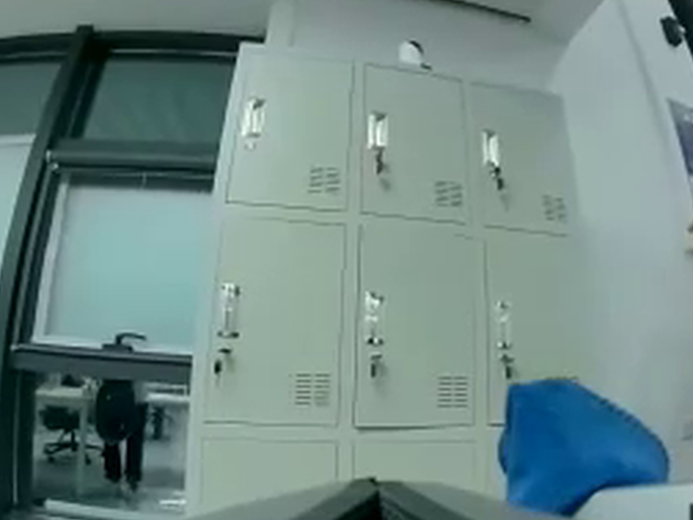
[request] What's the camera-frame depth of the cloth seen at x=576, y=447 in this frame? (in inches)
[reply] That's 5.3 in.
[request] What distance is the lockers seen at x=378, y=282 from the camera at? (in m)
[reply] Roughly 0.879 m from the viewpoint.
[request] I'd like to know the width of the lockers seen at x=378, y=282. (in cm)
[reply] The lockers seen at x=378, y=282: about 26.8 cm.
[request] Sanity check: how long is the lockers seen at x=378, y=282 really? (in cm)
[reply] About 44.2 cm.
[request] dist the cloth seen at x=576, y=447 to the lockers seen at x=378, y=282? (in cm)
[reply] Looks like 74.8 cm.
